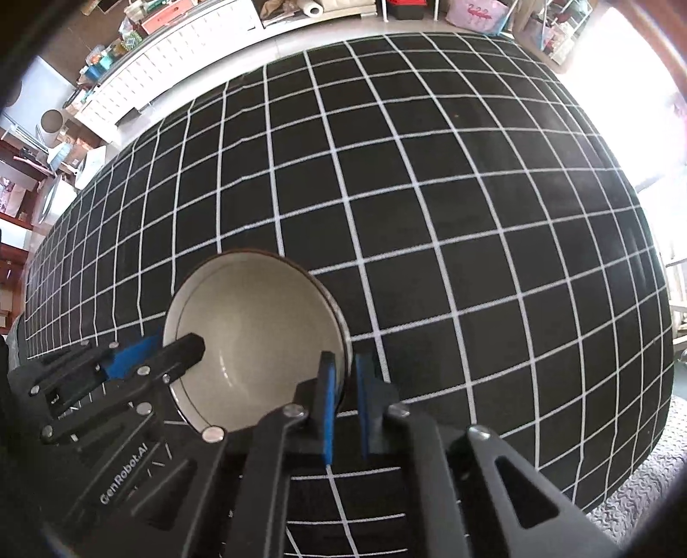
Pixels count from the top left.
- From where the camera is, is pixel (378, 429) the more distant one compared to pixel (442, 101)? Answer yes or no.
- no
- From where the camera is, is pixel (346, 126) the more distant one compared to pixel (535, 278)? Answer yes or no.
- yes
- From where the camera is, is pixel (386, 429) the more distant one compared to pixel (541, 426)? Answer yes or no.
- no
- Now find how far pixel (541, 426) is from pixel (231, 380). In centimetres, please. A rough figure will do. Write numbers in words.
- twenty-two centimetres
